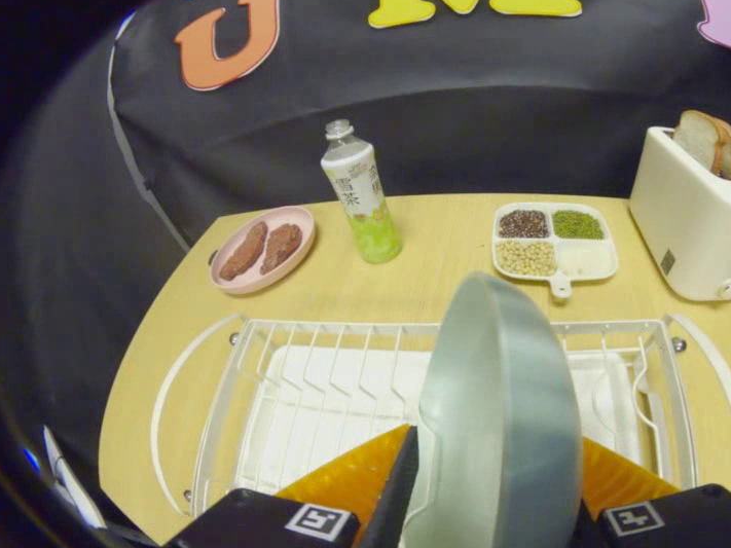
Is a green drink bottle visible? Yes.
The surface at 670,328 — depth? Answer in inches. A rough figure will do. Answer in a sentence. The distance between the lens and the surface at 670,328 is 10 inches.
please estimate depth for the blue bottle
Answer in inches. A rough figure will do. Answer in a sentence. I can't find the blue bottle in this picture.
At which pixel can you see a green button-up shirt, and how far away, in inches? I can't see the green button-up shirt here.
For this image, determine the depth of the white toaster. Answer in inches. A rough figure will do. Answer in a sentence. Looking through the camera, the white toaster is about 7 inches away.
